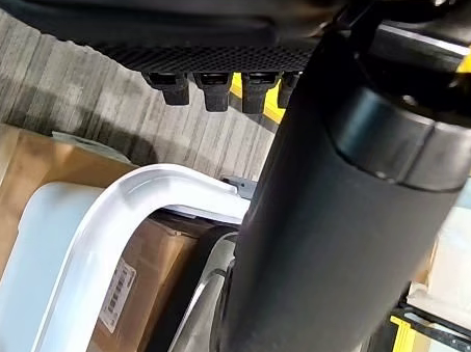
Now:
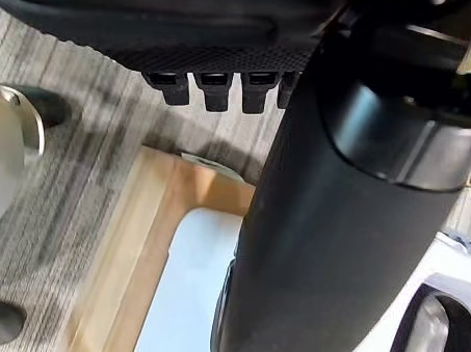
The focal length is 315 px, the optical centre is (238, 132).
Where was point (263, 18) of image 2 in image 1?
on the gripper
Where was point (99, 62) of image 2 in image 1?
out of view
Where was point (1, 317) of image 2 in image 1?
out of view
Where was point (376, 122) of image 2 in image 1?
on the gripper
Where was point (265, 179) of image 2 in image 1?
on the gripper
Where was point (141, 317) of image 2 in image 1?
out of view
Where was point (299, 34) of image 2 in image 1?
on the gripper
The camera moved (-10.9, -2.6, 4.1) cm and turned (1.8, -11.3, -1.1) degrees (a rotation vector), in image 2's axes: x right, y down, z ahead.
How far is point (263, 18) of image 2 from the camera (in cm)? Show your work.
Match in image 1: it moves with the camera, so can't triangulate
Depth by eye ≈ 5.7 cm
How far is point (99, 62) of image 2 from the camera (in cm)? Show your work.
Match in image 1: out of view, so can't triangulate
Depth by eye ≈ 50.9 cm
